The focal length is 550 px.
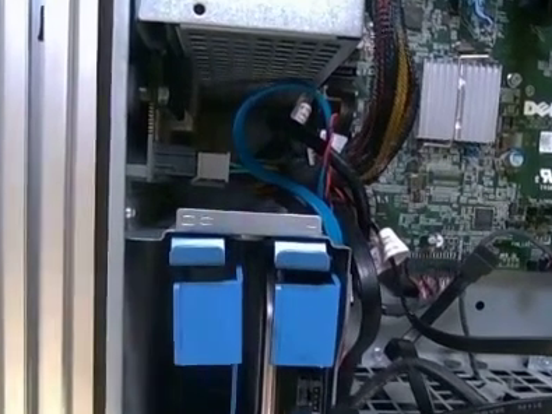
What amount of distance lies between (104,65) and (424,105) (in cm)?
19.8

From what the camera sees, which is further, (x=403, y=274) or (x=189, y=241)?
(x=403, y=274)

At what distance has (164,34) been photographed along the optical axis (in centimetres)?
16.5

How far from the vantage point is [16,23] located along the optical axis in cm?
30.9

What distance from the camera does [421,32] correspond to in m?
0.306

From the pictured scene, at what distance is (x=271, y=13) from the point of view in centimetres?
15.5

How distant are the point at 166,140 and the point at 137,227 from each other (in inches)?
1.27

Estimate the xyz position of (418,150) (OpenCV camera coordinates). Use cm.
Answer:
(7.8, -3.1, 30.8)

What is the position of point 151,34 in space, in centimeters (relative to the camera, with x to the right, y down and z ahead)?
(-3.6, -4.9, 16.3)

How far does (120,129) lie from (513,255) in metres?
0.250

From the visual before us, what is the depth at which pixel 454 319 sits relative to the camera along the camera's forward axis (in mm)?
326

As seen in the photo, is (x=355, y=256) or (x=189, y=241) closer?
(x=189, y=241)

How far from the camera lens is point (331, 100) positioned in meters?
0.288

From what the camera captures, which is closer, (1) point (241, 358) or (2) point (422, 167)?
(1) point (241, 358)

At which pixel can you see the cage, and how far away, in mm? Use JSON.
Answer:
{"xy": [208, 323], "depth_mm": 166}

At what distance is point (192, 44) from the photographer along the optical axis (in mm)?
172

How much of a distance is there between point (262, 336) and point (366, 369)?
156 millimetres

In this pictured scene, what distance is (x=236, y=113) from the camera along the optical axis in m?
0.233
